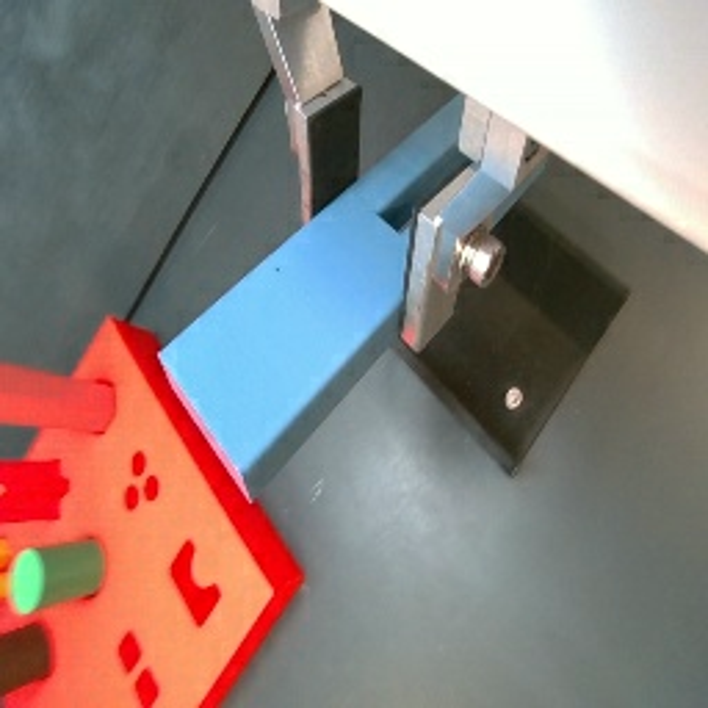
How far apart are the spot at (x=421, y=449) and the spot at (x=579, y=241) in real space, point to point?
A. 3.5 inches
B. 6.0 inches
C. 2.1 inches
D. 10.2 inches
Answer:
B.
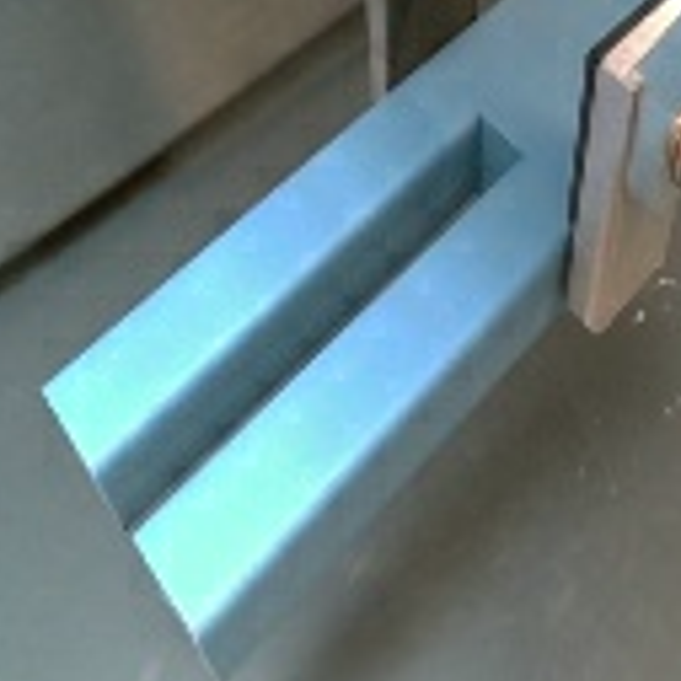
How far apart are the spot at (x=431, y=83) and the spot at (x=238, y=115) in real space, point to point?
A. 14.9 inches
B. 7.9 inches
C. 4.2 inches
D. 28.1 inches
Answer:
C.
